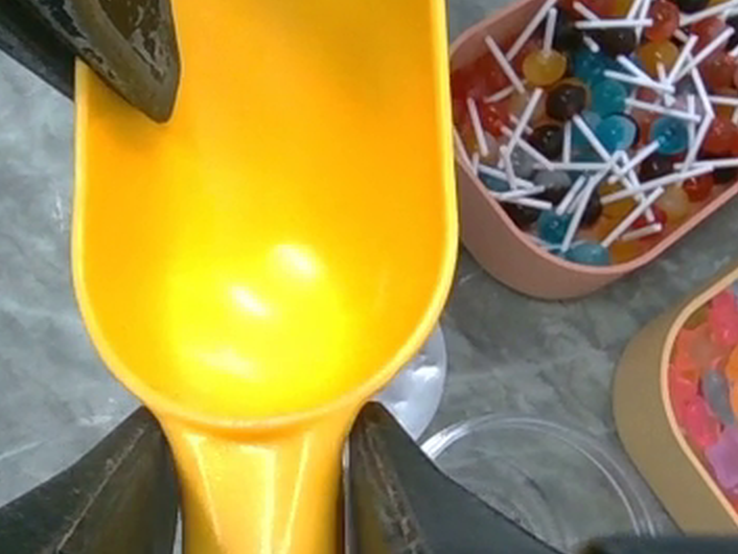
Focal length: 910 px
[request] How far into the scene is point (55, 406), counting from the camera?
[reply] 0.294 m
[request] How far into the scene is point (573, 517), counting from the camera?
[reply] 0.326 m
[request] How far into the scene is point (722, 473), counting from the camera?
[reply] 0.316 m
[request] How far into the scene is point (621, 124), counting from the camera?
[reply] 0.346 m
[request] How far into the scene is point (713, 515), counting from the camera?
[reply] 0.301 m
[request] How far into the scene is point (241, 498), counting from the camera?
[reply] 0.129 m
